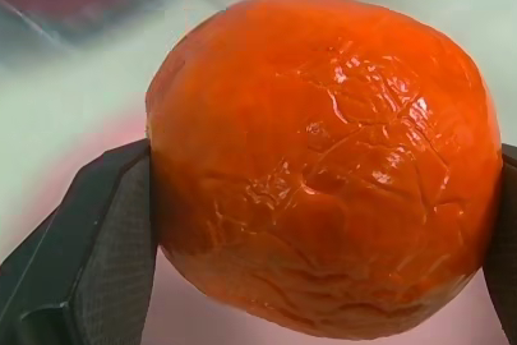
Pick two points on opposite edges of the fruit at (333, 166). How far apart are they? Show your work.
Physical size ≈ 5.8 cm
Endpoints: (153, 166), (501, 166)
Size in the image = 501 - 153 = 348 px
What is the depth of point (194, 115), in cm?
8.0
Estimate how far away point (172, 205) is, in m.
0.083
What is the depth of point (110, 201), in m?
0.073
